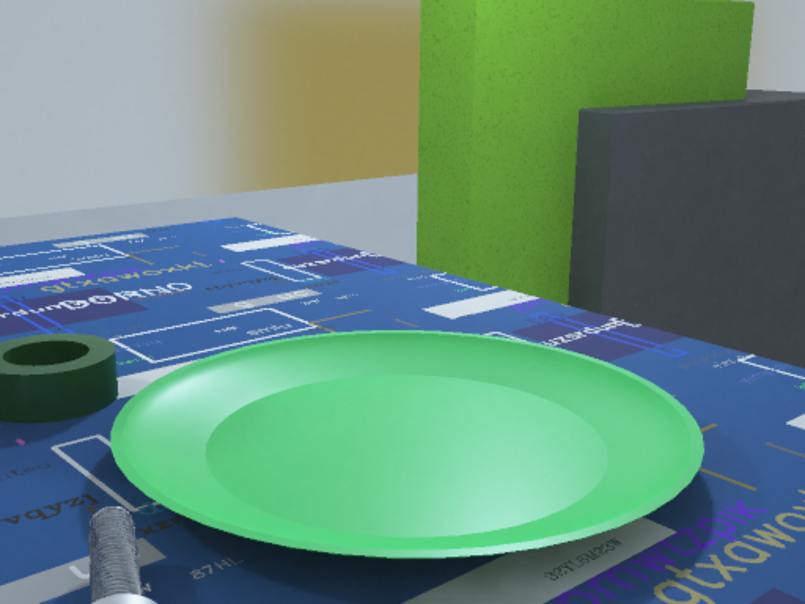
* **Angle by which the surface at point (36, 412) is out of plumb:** 0°
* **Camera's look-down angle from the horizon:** 15°
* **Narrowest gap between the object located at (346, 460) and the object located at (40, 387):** 0.02 meters
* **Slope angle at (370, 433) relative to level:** 0°
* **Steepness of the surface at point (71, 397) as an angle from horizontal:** 90°
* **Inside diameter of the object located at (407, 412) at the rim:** 0.19 meters
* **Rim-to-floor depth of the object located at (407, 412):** 0.01 meters
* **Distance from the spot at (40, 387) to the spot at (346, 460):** 0.12 meters
